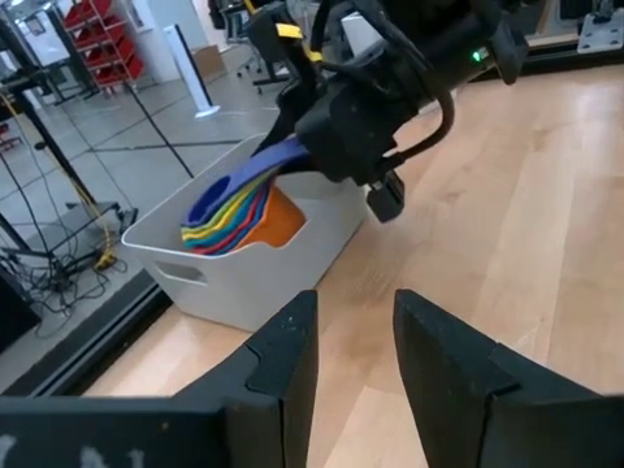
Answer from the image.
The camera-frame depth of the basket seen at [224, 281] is 28cm.
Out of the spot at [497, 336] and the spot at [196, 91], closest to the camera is the spot at [497, 336].
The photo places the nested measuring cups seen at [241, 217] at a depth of 31cm.
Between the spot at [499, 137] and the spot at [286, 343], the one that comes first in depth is the spot at [286, 343].
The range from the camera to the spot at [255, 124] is 369cm.
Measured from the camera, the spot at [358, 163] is 26cm away.
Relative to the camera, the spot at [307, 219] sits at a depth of 33cm.
